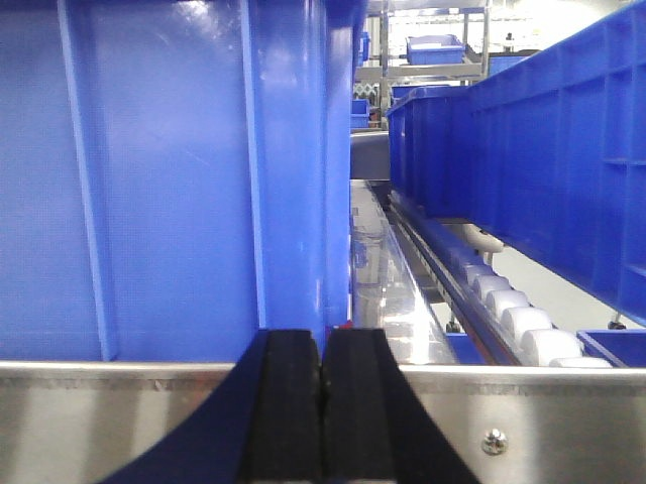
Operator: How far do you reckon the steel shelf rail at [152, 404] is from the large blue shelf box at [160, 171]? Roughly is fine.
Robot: roughly 10cm
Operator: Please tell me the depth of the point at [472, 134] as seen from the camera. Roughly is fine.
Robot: roughly 60cm
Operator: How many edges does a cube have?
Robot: Twelve edges
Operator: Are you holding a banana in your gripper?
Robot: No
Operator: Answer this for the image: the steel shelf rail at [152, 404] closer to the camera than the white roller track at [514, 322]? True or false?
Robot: true
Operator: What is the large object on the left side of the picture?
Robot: It is a large blue plastic bin.
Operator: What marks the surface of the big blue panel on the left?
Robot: It has raised vertical ribs running up it.
